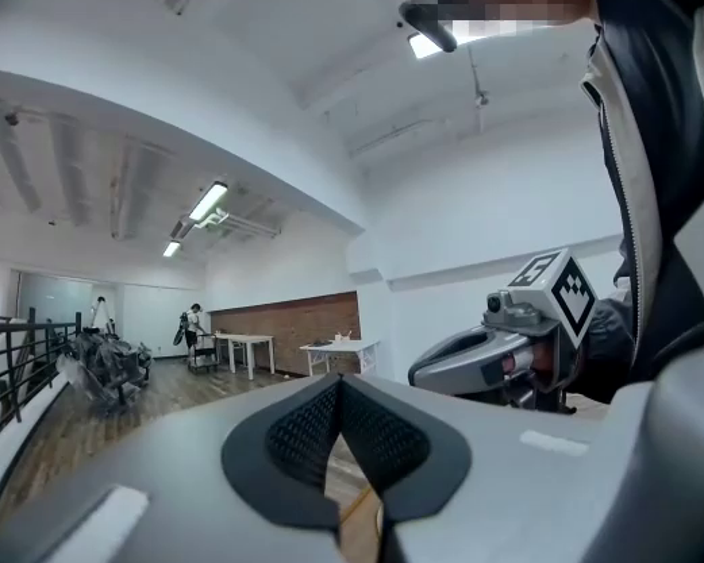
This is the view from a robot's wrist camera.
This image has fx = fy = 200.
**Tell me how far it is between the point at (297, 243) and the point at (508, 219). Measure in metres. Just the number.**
3.14

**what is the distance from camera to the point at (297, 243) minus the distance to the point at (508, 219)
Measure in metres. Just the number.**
1.65

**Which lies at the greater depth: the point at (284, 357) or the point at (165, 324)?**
point at (165, 324)

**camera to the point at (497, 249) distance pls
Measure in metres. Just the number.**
1.92

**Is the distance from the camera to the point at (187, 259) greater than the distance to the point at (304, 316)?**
yes

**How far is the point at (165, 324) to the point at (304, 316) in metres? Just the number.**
4.33

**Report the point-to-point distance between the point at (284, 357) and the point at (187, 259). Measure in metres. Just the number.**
4.24

